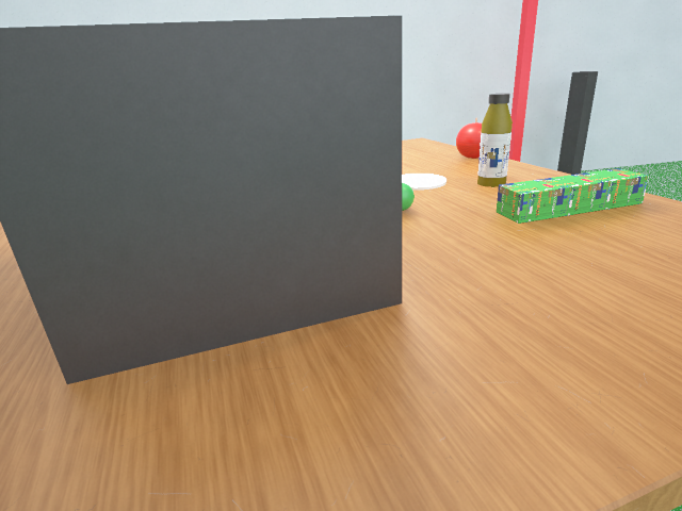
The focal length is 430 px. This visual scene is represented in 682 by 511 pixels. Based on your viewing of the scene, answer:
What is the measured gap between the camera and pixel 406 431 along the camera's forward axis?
0.24 metres

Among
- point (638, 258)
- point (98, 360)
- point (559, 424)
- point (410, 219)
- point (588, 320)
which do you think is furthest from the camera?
point (410, 219)

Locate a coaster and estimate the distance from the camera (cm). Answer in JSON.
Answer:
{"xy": [423, 181], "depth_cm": 72.2}

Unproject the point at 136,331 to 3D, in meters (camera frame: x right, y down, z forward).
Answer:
(-0.144, 0.054, 0.300)

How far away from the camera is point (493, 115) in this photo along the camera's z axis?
25.30 inches

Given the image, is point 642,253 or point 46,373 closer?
point 46,373

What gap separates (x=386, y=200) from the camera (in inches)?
12.88

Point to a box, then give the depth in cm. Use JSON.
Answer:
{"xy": [570, 195], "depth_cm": 53.1}

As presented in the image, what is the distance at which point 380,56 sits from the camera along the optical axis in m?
0.28

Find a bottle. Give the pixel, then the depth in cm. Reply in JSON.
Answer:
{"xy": [494, 142], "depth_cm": 65.2}

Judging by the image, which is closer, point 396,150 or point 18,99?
point 18,99

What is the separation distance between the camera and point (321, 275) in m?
0.33

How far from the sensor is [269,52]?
0.859ft

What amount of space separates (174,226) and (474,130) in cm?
70.7

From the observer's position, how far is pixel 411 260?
44.9 centimetres

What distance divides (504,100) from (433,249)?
31.2cm

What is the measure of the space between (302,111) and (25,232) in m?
0.18

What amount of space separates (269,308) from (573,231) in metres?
0.37

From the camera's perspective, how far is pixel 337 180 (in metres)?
0.31

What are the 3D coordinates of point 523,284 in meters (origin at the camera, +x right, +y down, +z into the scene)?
(0.167, 0.027, 0.388)
